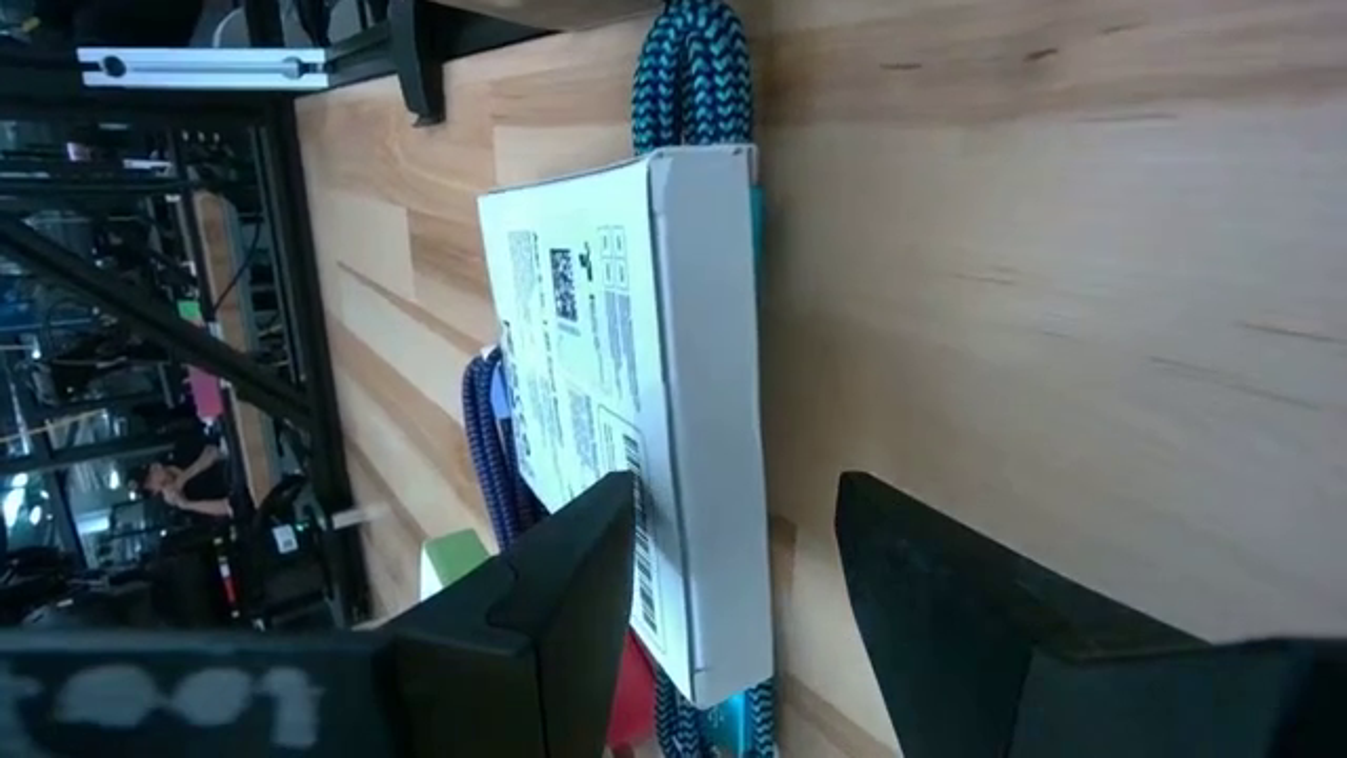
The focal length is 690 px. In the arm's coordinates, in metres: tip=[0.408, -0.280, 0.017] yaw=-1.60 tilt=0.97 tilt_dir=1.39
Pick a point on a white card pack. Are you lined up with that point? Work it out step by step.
White card pack: pixel (630, 401)
Going straight down, the gripper lands at: (741, 505)
Gap right in the picture ≈ -0.011 m
Gap up in the picture ≈ 0.017 m
Picture right, in the arm's axes = (cos(yaw), sin(yaw)) = (cos(-1.60), sin(-1.60)) = (-0.029, -1.000)
Picture up, in the arm's axes = (-sin(yaw), cos(yaw)) = (1.000, -0.029)
Move = gap right · picture right + gap up · picture up = -0.011 · (-0.029, -1.000) + 0.017 · (1.000, -0.029) = (0.017, 0.011) m
New position = tip + move = (0.408, -0.280) + (0.017, 0.011) = (0.425, -0.269) m
Distance to move = √(0.017² + 0.011²) = 0.02025 m
Lined up (within 0.02 m)? 0.02025 ≥ 0.02, so no
